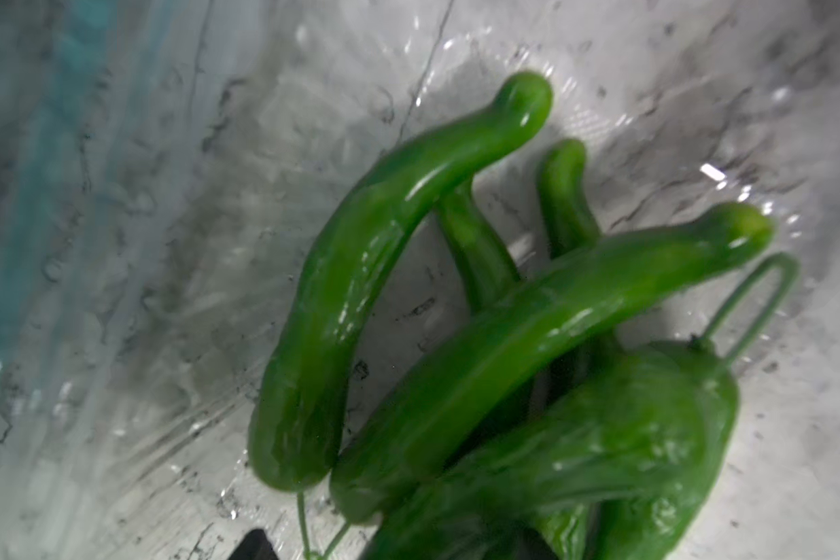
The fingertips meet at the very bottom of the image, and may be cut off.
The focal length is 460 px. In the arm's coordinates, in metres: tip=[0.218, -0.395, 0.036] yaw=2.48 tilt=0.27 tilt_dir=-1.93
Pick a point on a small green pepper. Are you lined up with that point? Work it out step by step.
Small green pepper: at (296, 425)
Going straight down, the gripper lands at: (379, 549)
Error right in the picture ≈ -0.018 m
Error up in the picture ≈ 0.023 m
Picture right, in the arm's axes = (cos(yaw), sin(yaw)) = (cos(2.48), sin(2.48)) = (-0.789, 0.614)
Picture up, in the arm's axes = (-sin(yaw), cos(yaw)) = (-0.614, -0.789)
Move = error right * picture right + error up * picture up = -0.018 * (-0.789, 0.614) + 0.023 * (-0.614, -0.789) = (0.000, -0.029) m
New position = tip + move = (0.218, -0.395) + (0.000, -0.029) = (0.218, -0.424) m
Length of the move = sqrt(0.000^2 + (-0.029)^2) = 0.029 m
Lined up (within 0.02 m)? 0.029 >= 0.02, so no
